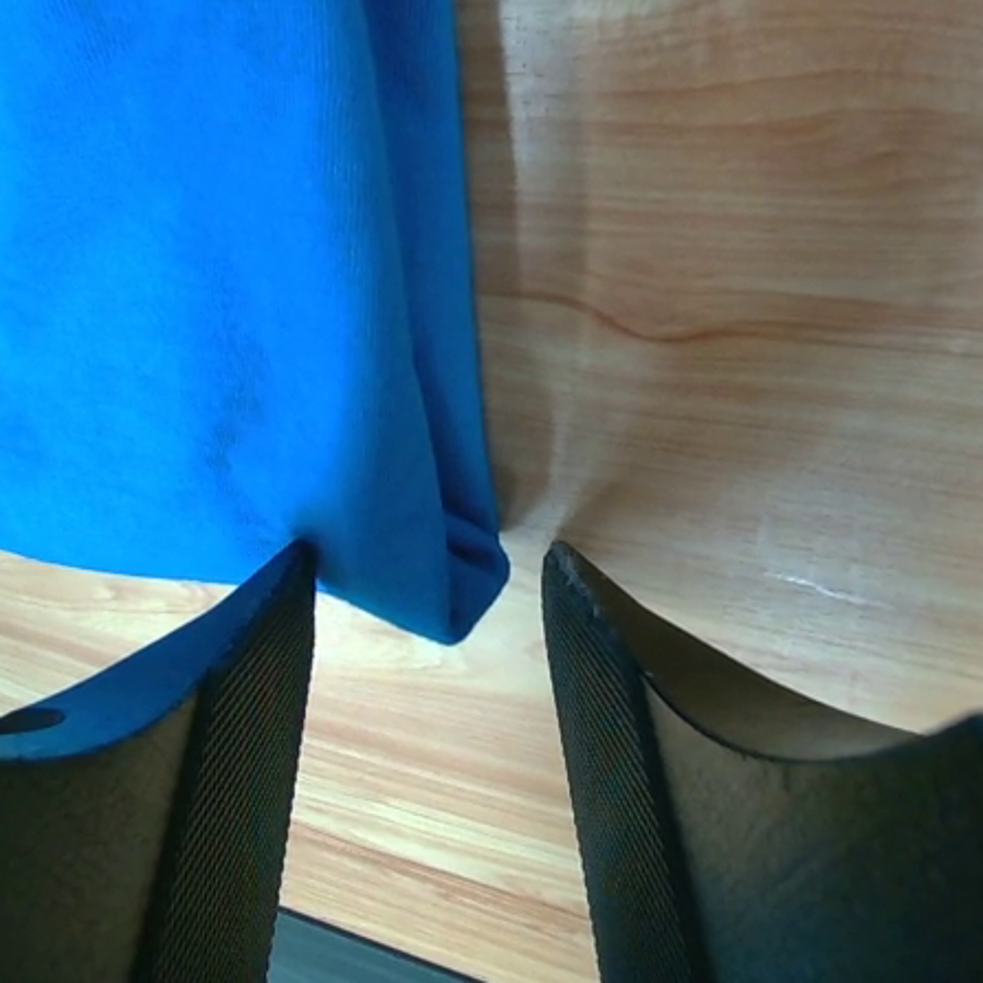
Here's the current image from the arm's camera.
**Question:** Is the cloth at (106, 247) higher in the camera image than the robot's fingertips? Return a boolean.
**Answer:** True

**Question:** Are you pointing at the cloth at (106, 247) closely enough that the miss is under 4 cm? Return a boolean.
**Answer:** False

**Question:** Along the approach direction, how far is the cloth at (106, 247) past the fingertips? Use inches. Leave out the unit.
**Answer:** 0.9

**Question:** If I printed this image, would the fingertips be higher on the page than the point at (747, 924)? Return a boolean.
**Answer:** True

